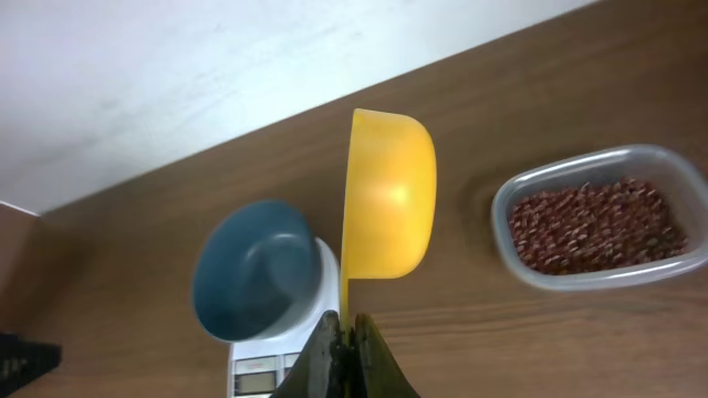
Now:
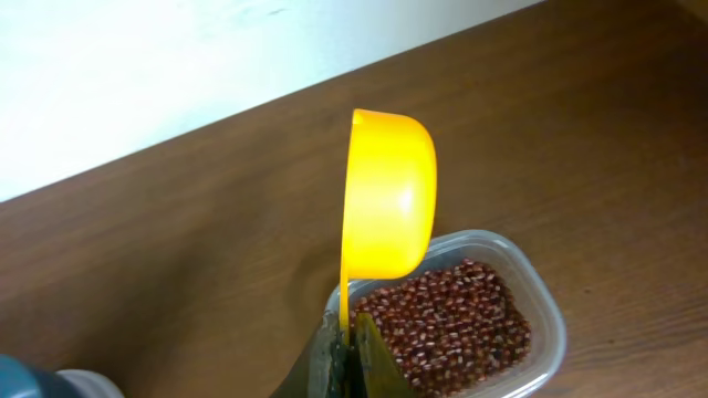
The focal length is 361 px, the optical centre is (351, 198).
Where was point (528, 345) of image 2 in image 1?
[683, 248]
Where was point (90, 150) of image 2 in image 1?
[313, 95]
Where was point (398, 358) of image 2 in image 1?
[552, 244]
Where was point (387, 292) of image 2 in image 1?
[548, 195]
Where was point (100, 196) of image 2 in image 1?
[317, 128]
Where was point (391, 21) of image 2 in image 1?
out of view
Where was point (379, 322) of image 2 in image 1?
[538, 216]
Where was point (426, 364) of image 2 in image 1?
[576, 250]
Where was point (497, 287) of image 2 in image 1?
[658, 201]
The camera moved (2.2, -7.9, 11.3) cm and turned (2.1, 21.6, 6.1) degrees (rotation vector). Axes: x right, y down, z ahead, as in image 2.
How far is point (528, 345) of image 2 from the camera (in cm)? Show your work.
In image 1: (683, 248)
Lens distortion: small
With the camera's turn undone = (683, 248) rotated by (-2.1, -21.6, -6.1) degrees = (493, 228)
Parallax in y = 228 - 345 = -117 px
Pixels from centre = 228 - 198 = 30 px
Depth = (focal length × move down - pixels from centre × move ahead) / parallax = (361 × (-7.9) - 30 × 11.3) / (-117) = (-2851.9 - 339) / (-117) = -3190.9 / (-117) = 27.3 cm
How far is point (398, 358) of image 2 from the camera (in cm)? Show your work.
In image 1: (552, 244)
Lens distortion: small
With the camera's turn undone = (552, 244) rotated by (-2.1, -21.6, -6.1) degrees = (403, 239)
Parallax in y = 239 - 358 = -119 px
Pixels from centre = 239 - 198 = 41 px
Depth = (focal length × move down - pixels from centre × move ahead) / parallax = (361 × (-7.9) - 41 × 11.3) / (-119) = (-2851.9 - 463.3) / (-119) = -3315.2 / (-119) = 27.9 cm
